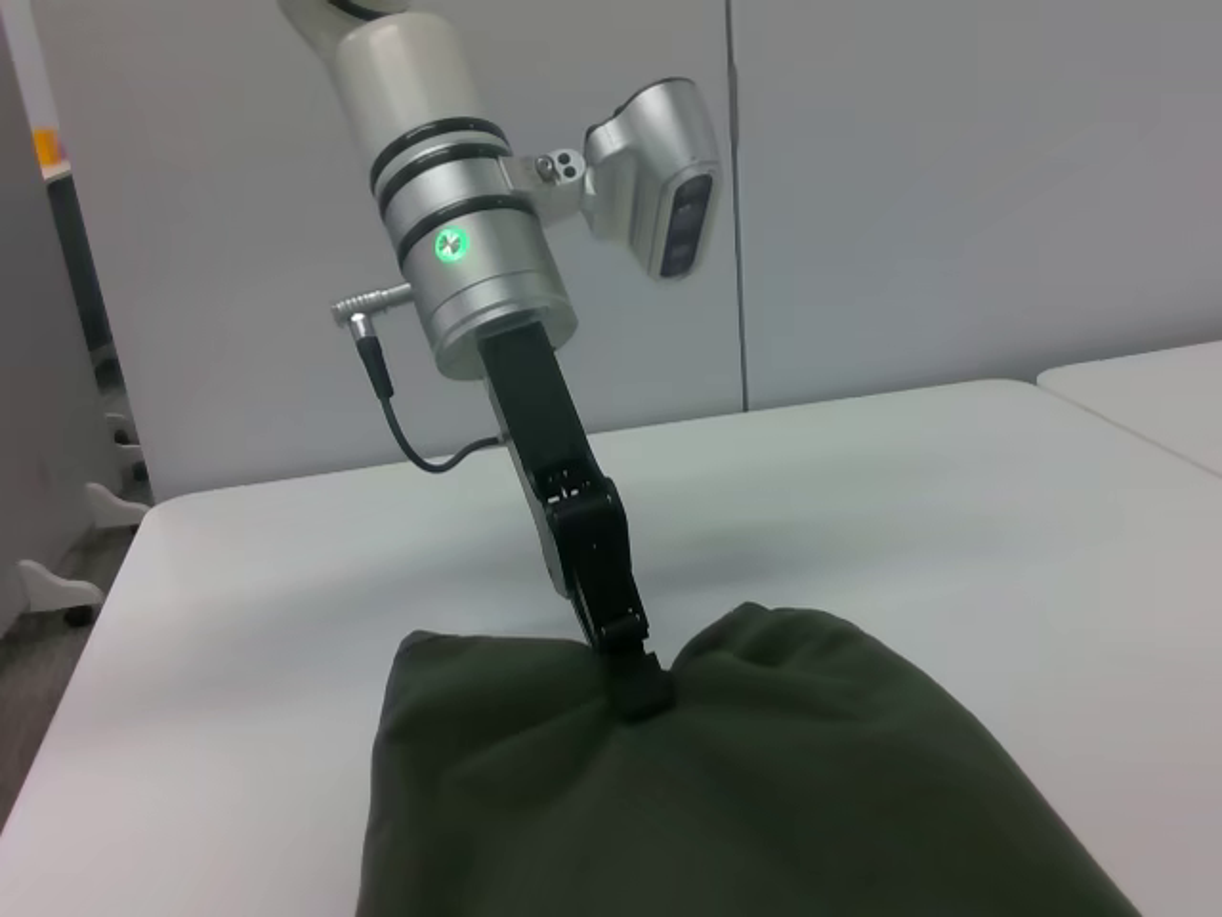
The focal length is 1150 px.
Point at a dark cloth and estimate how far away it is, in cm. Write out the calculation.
Position in the image: (812, 782)
Edge pixels: (373, 761), (1012, 761)
Span in the image = 1012 − 373 = 639 px
True span ≈ 22.1 cm
Distance from the camera = focal length × true span / span in the image = 1150 × 22.1 / 639 = 39.8 cm
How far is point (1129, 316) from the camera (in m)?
0.861
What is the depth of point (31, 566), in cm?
212.2
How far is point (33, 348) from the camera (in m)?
2.297
